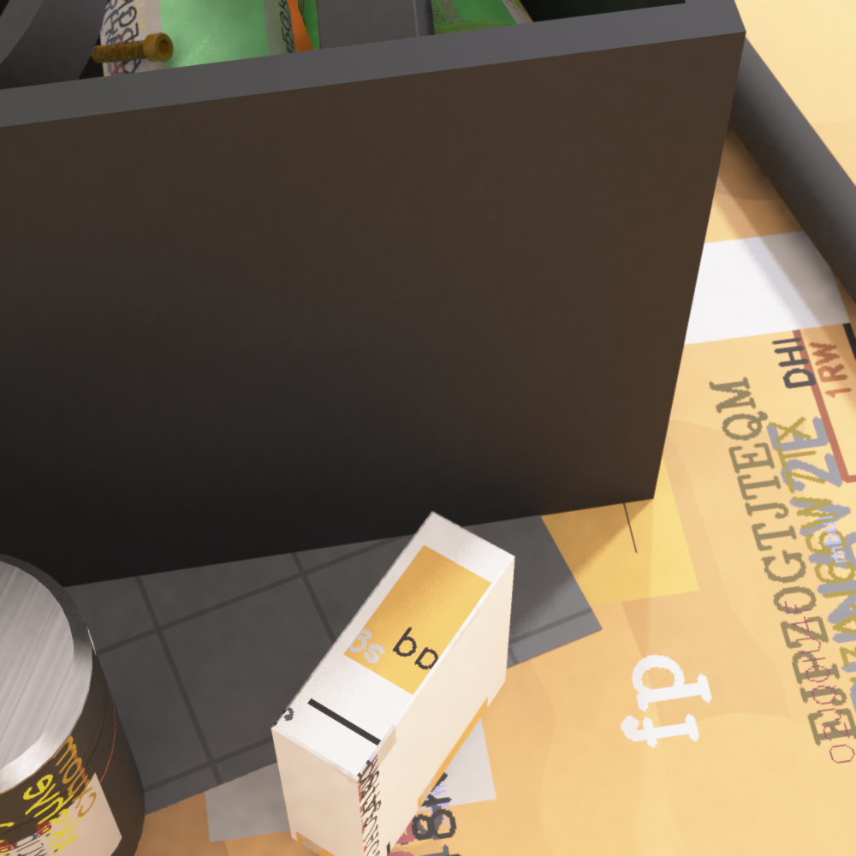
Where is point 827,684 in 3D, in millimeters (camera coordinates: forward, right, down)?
(579, 129, 83)

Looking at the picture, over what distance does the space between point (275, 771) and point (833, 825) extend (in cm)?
17.4

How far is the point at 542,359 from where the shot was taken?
0.54 metres

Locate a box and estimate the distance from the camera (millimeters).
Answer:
[396, 693], 486 millimeters

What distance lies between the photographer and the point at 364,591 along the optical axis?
1.961ft

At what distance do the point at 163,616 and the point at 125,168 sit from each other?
201 millimetres

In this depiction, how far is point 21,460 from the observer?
1.748 ft

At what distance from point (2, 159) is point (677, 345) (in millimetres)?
215

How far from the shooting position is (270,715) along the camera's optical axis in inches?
22.58

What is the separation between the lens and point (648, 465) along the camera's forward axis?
1.962 feet

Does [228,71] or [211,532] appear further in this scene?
[211,532]

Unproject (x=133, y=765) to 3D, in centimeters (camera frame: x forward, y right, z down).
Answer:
(53.5, -8.8, 10.1)

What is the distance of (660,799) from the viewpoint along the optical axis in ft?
1.83

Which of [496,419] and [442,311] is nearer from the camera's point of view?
[442,311]

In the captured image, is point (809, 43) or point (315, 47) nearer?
point (315, 47)

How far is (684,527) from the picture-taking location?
0.61 m

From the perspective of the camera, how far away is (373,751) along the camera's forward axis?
1.563 feet

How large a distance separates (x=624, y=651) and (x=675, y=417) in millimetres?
95
